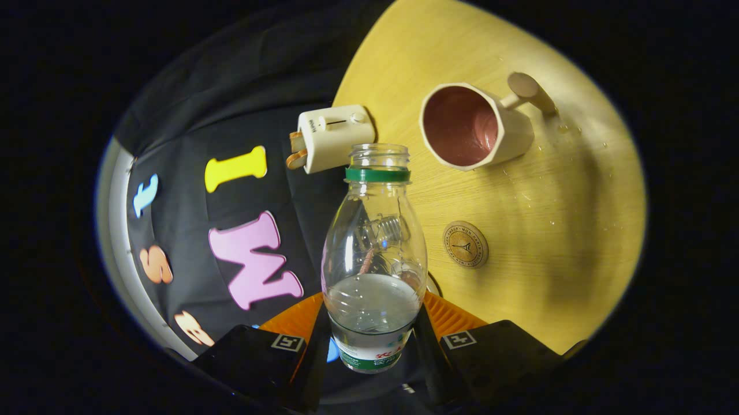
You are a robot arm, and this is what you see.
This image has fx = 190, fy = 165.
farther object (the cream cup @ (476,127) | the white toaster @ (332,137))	The white toaster
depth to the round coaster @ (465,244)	29.7 centimeters
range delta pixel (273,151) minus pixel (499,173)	46.2 centimeters
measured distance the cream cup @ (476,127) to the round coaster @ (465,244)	21.8 centimeters
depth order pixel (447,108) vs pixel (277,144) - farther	Pixel (277,144)
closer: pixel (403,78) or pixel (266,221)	Pixel (403,78)
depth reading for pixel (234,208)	56.6 centimeters
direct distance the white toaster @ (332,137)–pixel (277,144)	46.9 centimeters
